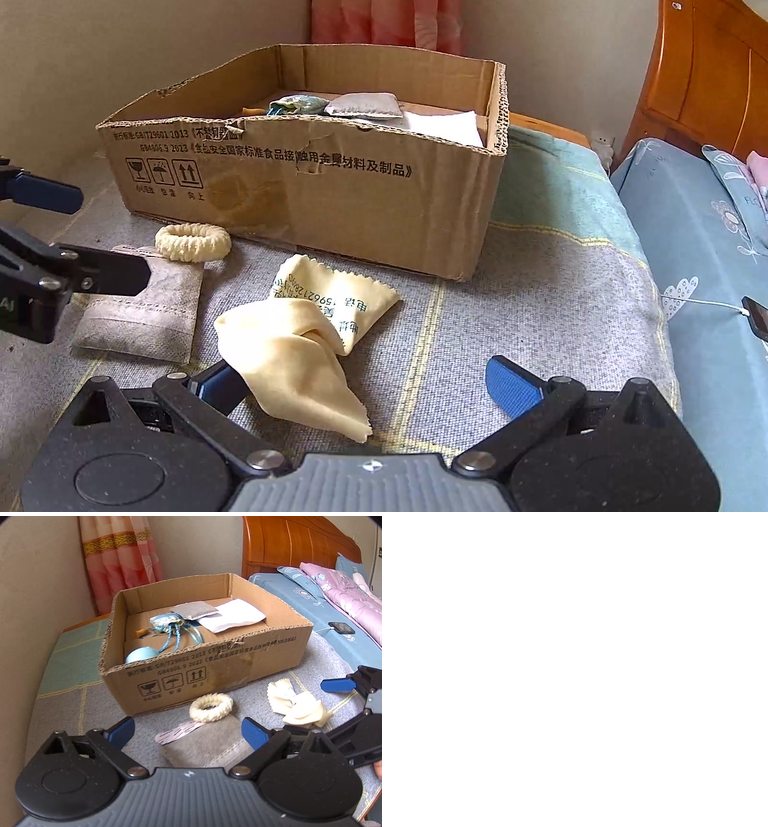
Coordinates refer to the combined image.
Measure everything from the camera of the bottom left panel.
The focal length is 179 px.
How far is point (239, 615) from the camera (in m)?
0.291
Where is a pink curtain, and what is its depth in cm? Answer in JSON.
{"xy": [120, 554], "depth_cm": 56.8}
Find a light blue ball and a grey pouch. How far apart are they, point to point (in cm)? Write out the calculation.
Light blue ball: at (141, 654), depth ≈ 18.4 cm
Grey pouch: at (196, 610), depth ≈ 29.1 cm
Difference across the image ≈ 11.0 cm
Depth difference = 29.1 − 18.4 = 10.7 cm
Straight-line distance = √(difference across the image² + depth difference²) = √(11.0² + 10.7²) = 15.3 cm
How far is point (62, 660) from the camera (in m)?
0.282
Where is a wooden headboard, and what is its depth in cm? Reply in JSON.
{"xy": [298, 542], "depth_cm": 83.6}
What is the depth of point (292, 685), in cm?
21.8
